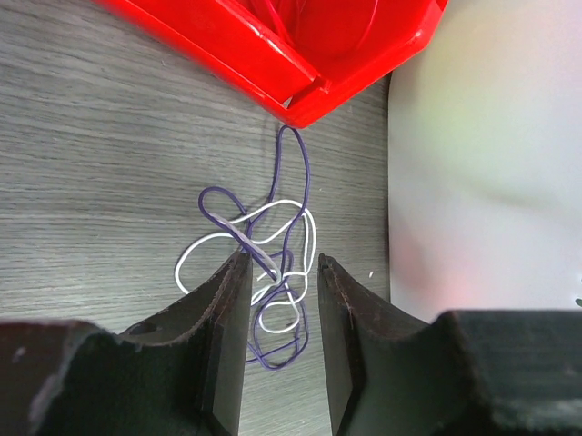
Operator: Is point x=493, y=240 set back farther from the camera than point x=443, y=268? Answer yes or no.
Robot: no
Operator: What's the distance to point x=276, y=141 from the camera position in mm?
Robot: approx. 195 mm
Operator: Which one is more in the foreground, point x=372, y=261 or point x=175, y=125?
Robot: point x=175, y=125
